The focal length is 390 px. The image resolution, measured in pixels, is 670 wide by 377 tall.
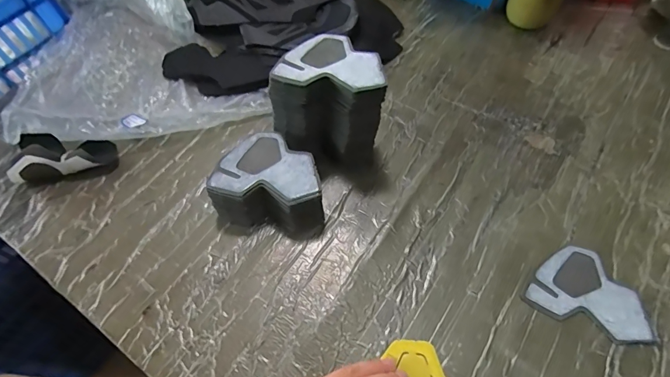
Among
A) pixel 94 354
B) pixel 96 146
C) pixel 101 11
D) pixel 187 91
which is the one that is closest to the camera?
pixel 96 146

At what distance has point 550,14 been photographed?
0.635m

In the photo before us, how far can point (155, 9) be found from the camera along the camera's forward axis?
1.921ft

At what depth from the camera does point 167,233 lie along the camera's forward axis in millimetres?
466

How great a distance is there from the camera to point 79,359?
39.98 inches

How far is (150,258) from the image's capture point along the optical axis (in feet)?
1.471

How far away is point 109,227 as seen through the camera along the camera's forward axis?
0.470 metres

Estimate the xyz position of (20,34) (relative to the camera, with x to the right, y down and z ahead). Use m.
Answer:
(-0.481, -0.235, 0.589)

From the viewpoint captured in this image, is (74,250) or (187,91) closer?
(74,250)

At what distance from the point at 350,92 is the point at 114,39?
1.435ft

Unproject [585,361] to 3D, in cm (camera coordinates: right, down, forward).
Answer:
(25.3, 17.5, 39.0)

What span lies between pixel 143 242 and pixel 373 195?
0.934ft

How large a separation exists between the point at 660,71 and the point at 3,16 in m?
0.969

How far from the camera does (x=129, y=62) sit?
0.603 metres

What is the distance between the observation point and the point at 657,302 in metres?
0.416

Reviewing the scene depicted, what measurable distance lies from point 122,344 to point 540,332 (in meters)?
0.438

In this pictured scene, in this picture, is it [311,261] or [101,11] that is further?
[101,11]

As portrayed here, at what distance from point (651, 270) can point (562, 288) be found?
0.351ft

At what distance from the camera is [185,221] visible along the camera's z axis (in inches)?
18.68

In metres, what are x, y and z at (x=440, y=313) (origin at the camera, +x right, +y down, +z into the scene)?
(0.114, 0.135, 0.418)

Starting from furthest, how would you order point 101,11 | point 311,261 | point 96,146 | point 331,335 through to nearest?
1. point 101,11
2. point 96,146
3. point 311,261
4. point 331,335

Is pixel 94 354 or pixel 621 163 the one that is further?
pixel 94 354

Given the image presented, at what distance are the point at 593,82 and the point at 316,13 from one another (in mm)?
434
